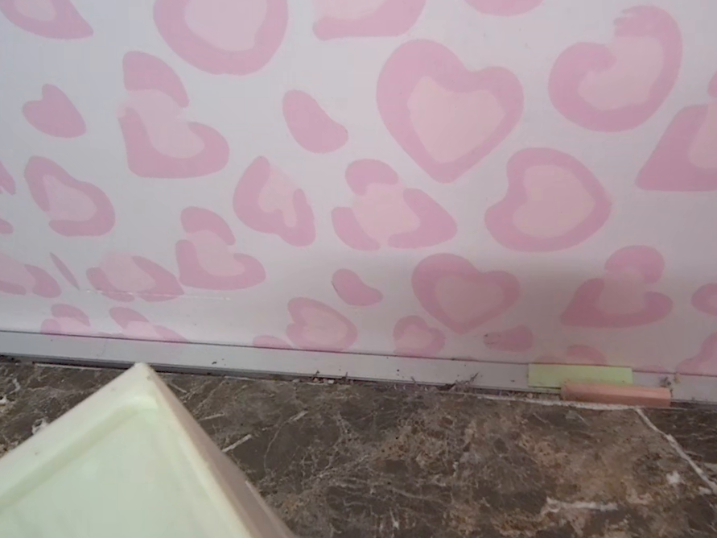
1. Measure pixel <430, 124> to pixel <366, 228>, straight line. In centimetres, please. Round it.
8 centimetres.
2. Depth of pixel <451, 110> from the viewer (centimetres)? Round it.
28 centimetres.
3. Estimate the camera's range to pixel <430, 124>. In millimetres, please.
284 millimetres.
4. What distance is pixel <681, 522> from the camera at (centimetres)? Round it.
29 centimetres.
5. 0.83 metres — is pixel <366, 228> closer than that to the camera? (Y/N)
Y.
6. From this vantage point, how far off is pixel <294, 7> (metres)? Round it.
0.26 metres.
